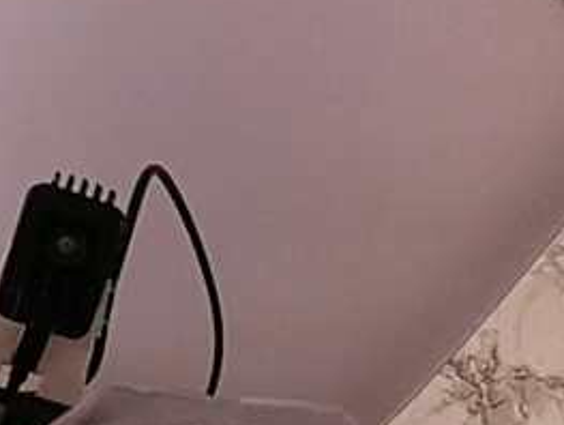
The surface at <26, 301> or the surface at <119, 312>, which one's closer? Answer: the surface at <26, 301>
does the camera sit more than 70 inches from the surface at <436, 303> Answer: no
Range to the surface at <80, 95>? Answer: about 25.7 inches
Which one is more in the foreground, the surface at <357, 200> or the surface at <522, 419>? Answer: the surface at <522, 419>
From where this photo was taken, how far away is the surface at <262, 155>? Answer: about 27.1 inches
